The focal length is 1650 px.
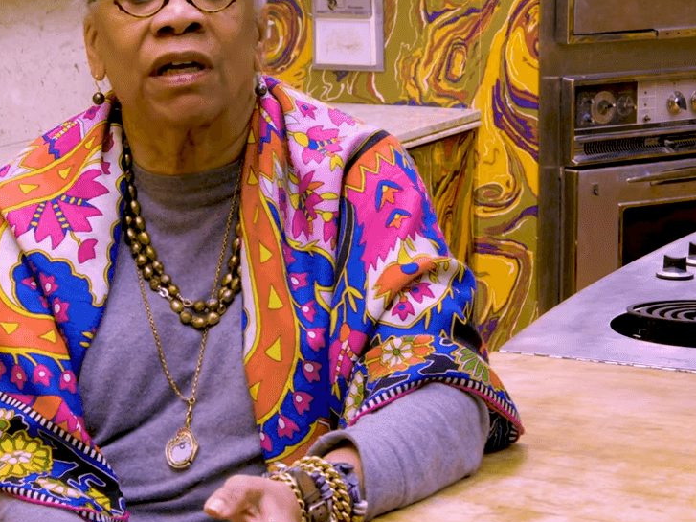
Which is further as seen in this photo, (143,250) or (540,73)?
(540,73)

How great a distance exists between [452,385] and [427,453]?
0.10 meters

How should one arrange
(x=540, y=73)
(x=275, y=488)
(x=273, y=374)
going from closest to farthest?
(x=275, y=488)
(x=273, y=374)
(x=540, y=73)

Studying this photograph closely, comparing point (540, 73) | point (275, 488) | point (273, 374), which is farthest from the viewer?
point (540, 73)

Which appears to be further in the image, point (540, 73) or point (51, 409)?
point (540, 73)

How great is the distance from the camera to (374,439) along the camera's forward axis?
139 centimetres

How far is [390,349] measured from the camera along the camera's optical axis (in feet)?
5.00

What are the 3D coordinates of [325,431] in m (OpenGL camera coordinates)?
(-0.02, -0.16, -1.61)

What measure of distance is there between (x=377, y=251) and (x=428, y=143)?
2.04 metres

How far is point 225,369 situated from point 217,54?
31cm

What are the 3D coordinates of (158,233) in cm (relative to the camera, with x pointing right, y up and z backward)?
(-19, 3, -167)

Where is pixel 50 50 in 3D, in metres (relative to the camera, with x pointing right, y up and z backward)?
(-0.64, 0.45, -3.53)

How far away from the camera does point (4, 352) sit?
1.54 meters

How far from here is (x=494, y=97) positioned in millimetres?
3816

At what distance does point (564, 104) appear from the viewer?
3.76m

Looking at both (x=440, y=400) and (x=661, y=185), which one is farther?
(x=661, y=185)

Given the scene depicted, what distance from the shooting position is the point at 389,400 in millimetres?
1478

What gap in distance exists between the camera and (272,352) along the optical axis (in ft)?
5.21

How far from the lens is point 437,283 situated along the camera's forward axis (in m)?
1.55

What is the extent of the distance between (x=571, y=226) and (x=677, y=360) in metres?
2.07

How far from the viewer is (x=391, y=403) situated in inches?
57.6

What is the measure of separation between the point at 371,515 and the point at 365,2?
106 inches

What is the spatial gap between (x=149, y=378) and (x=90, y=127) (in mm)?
272
